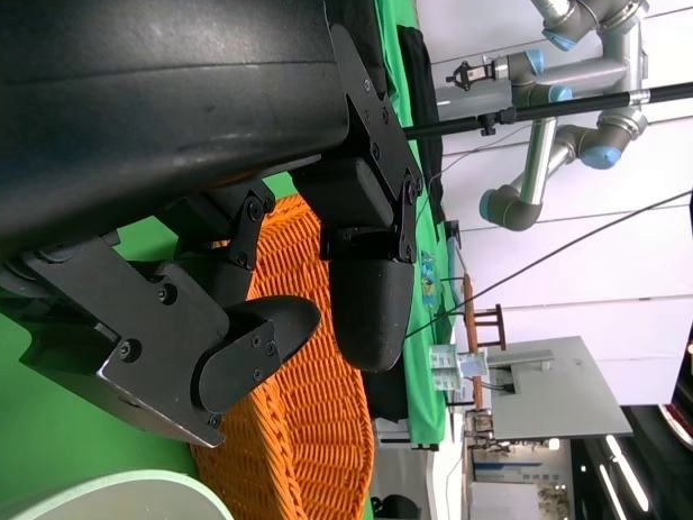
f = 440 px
In camera coordinates, point column 622, row 208 has a depth of 185 cm.
The estimated depth of point column 459, row 270 from the camera is 177 cm.
From where the picture was taken, point column 613, row 27 is about 137 cm away.
